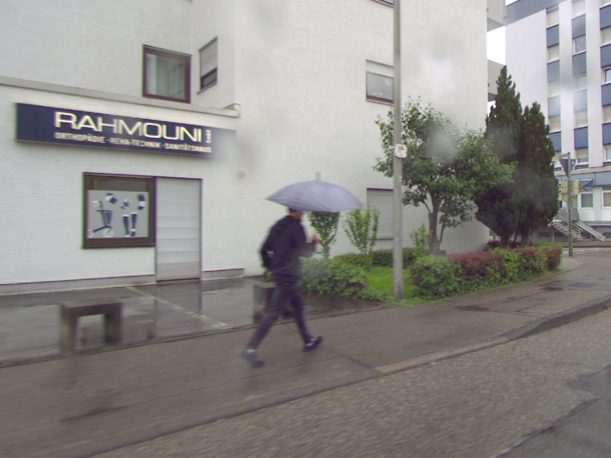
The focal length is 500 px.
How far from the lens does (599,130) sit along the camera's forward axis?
112 ft

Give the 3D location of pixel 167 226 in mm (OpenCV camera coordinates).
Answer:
(-2784, -45, 10487)

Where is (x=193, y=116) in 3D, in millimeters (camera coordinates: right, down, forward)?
(-2332, -2301, 10734)

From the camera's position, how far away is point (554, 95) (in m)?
37.4

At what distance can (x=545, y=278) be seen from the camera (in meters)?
10.9

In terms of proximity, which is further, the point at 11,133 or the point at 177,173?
the point at 177,173

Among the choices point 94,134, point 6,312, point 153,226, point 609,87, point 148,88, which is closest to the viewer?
point 6,312

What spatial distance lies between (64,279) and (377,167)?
21.2ft

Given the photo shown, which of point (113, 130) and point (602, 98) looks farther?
point (602, 98)

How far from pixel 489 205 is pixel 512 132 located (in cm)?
197

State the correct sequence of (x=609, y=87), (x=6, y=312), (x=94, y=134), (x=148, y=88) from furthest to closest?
(x=609, y=87), (x=148, y=88), (x=94, y=134), (x=6, y=312)

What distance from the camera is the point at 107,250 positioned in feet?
32.3

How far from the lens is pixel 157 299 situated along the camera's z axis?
33.8ft

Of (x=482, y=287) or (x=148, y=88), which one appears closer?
(x=482, y=287)

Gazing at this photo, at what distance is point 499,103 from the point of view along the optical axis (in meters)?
12.7

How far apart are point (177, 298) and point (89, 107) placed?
3.90 meters

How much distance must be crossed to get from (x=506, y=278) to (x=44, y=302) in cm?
856

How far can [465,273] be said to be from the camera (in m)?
9.04

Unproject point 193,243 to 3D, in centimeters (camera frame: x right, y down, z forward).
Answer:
(-233, 28, 1080)

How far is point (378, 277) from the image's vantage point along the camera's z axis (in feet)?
32.5

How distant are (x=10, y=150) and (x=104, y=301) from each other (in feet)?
9.77

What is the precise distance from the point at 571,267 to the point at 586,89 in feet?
94.7

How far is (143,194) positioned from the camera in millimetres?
10264
